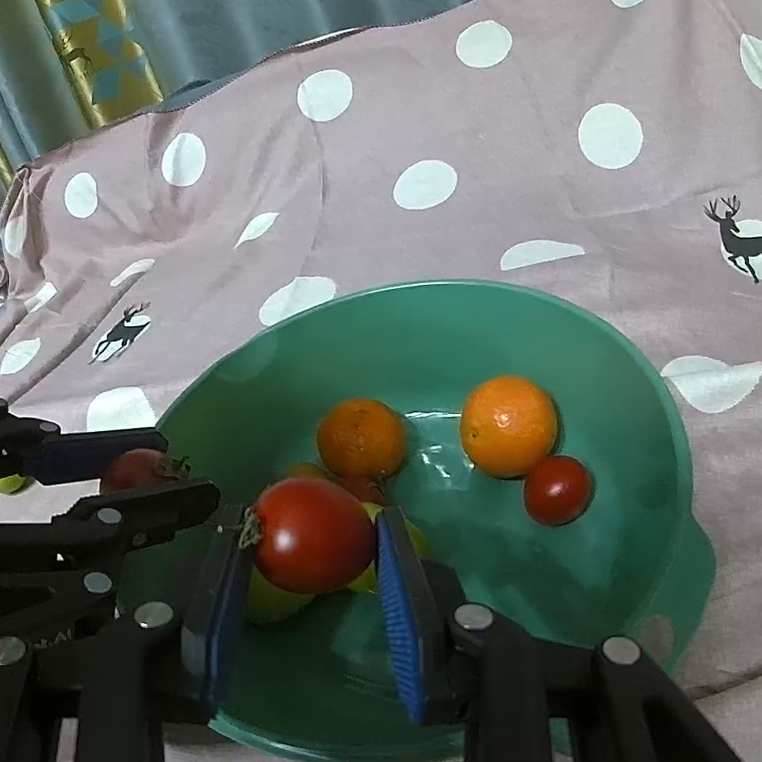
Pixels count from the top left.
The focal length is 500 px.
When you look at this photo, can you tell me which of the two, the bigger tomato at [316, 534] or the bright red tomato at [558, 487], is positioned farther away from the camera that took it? It would be the bright red tomato.
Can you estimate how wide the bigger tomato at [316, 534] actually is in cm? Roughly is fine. Something like 3 centimeters.
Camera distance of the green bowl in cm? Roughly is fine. About 16 centimeters.
